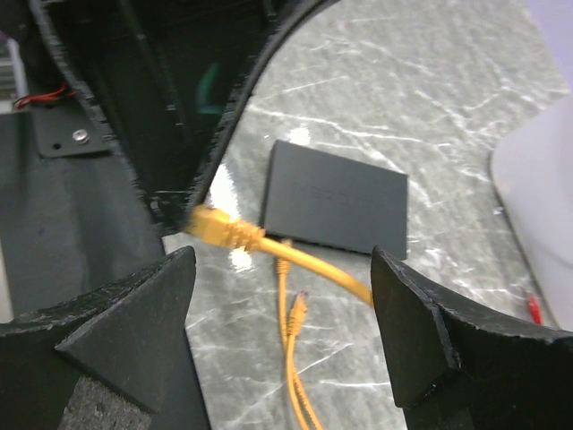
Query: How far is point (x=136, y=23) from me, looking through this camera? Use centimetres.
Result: Maybe 10.2cm.
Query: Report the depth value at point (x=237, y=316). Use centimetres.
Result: It's about 32.5cm away.
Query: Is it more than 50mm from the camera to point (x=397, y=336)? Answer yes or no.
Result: yes
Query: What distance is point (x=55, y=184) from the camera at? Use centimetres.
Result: Maybe 30.3cm.
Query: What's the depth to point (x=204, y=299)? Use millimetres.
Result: 320mm from the camera.
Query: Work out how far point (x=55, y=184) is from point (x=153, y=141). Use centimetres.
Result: Just about 24.0cm.
